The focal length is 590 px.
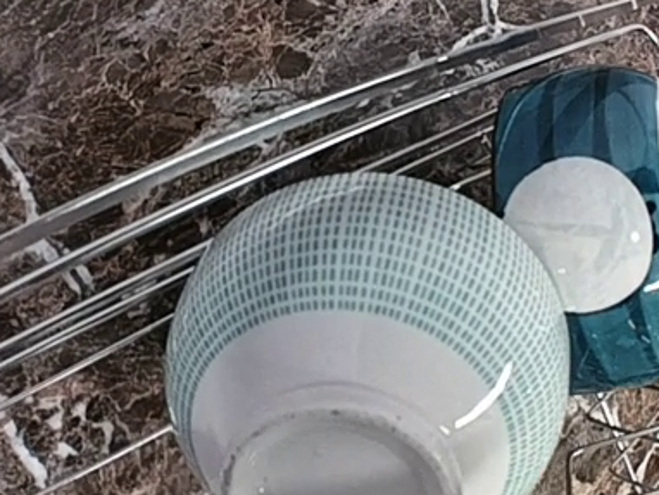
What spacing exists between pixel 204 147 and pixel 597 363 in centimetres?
15.8

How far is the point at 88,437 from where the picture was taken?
0.629ft

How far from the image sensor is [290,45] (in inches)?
9.45

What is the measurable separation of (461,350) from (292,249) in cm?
4.1

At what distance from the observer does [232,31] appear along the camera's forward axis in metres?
0.232

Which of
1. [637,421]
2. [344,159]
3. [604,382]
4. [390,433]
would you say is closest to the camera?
[390,433]

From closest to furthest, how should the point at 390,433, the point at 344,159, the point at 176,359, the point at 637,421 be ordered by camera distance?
the point at 390,433 < the point at 176,359 < the point at 344,159 < the point at 637,421

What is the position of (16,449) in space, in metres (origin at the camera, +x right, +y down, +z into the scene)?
(-0.112, 0.071, 0.182)

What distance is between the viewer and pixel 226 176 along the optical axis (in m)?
0.223

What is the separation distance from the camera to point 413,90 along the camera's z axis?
0.257 m

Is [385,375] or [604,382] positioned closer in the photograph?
[385,375]

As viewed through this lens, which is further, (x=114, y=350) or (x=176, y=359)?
(x=114, y=350)

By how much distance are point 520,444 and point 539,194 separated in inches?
2.63

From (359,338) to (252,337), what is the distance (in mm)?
22

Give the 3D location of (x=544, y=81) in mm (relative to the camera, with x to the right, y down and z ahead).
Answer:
(65, -51, 168)

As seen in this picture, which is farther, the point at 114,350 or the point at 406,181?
the point at 114,350

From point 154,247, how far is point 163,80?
6.5 centimetres

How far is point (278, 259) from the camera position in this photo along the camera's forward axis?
0.125 m

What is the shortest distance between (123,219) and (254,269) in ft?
0.333

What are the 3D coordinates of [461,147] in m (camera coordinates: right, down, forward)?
(0.060, -0.045, 0.261)

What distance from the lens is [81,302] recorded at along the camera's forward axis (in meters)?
0.199

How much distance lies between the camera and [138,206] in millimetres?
210

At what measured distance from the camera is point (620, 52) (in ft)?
1.028
